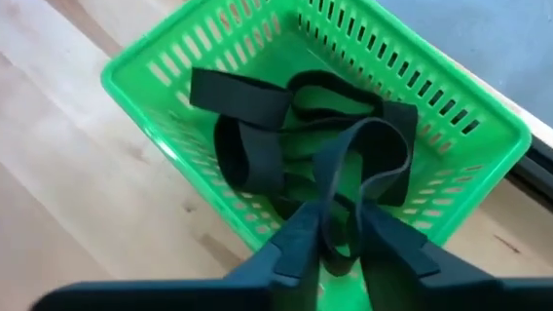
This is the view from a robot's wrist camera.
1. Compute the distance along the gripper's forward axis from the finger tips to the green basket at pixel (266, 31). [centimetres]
10.2
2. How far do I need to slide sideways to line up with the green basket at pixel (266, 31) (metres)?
left 0.038
